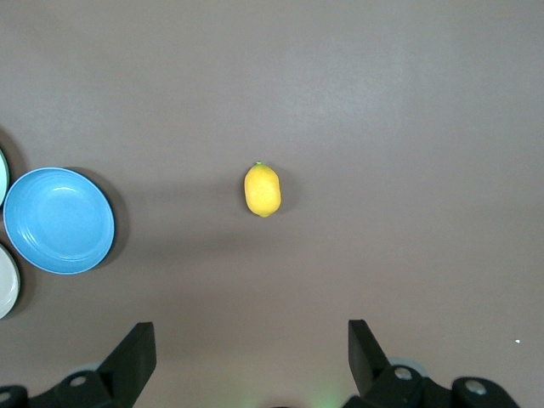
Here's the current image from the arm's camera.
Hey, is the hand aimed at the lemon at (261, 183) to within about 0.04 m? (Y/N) N
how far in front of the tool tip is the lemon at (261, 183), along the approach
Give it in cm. approximately 38.3 cm
